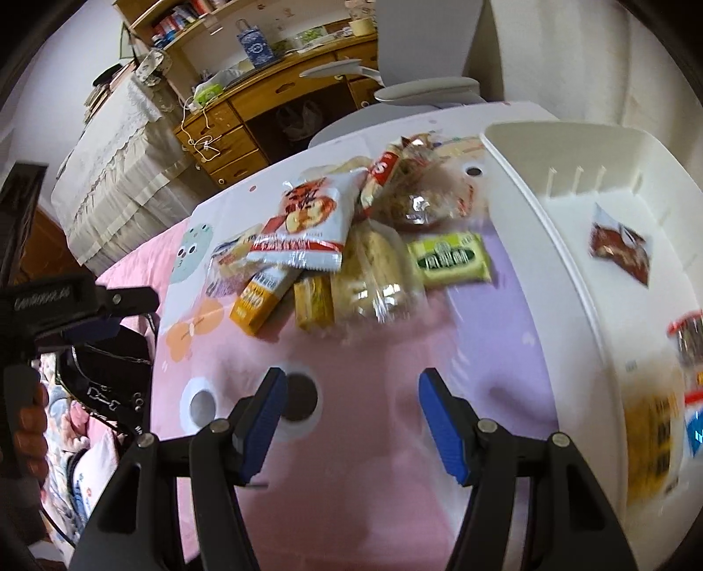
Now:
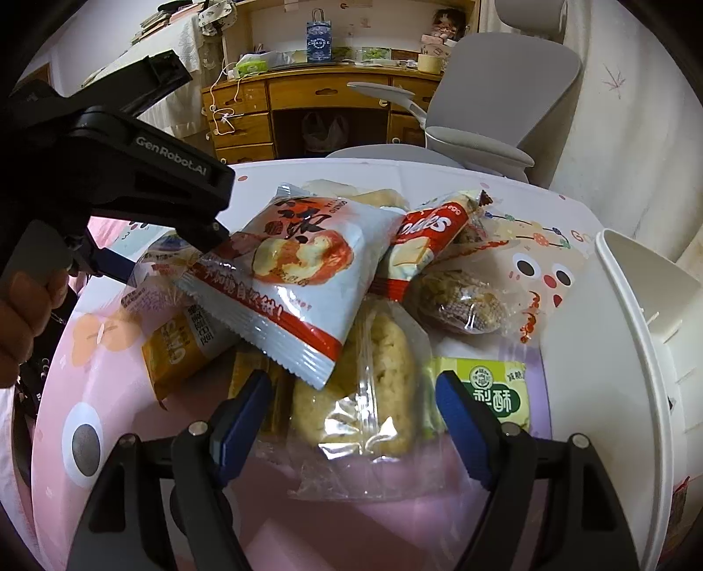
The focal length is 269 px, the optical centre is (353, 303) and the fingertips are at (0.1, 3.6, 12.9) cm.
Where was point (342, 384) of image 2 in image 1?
[353, 273]
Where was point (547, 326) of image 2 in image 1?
[487, 203]
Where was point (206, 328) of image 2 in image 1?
[271, 280]
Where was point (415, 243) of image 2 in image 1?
[370, 183]
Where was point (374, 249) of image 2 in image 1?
[348, 195]
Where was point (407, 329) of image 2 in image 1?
[383, 232]
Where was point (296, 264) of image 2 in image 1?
[309, 219]
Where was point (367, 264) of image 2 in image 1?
[347, 204]
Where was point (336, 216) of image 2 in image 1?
[321, 187]
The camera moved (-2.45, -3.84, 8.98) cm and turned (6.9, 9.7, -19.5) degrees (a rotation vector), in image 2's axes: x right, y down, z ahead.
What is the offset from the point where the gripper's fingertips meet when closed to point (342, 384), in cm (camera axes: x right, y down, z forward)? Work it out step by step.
Same point in image 1: (353, 273)
Lens distortion: small
Corrected for the turn = (353, 273) rotated by (-6.9, -9.7, 19.5) degrees = (313, 299)
Shift in y = 299 - 384 = -85 px
Pixels from centre = 299 - 303 = -4 px
Depth = (focal length * move down - pixels from centre * move ahead) / shift = (269 * (-3.84) - (-4) * 8.98) / (-85) = (-1032.96 - (-35.92)) / (-85) = -997.04 / (-85) = 11.7 cm
Right of the camera = (x - centre x) * depth / focal length = (342 - 353) * 11.7 / 269 = -0.5 cm
Down from the camera = (y - centre y) * depth / focal length = (384 - 303) * 11.7 / 269 = 3.5 cm
From the fingertips = (right, down, depth) - fingertips = (-0.5, 3.5, 11.7) - (0.1, 3.6, 12.9) = (-0.6, -0.1, -1.2) cm
Would closing now pinch that exact spot? yes
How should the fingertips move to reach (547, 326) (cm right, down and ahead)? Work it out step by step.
Same point in image 1: (487, 203)
Lens distortion: too large to triangulate
Estimated depth: about 14.0 cm
Right of the camera: about 12.5 cm
Down from the camera: about 1.5 cm
From the fingertips = (right, down, depth) - fingertips = (12.5, 1.5, 14.0) - (0.1, 3.6, 12.9) = (12.4, -2.1, 1.1) cm
Would closing now pinch that exact spot? no
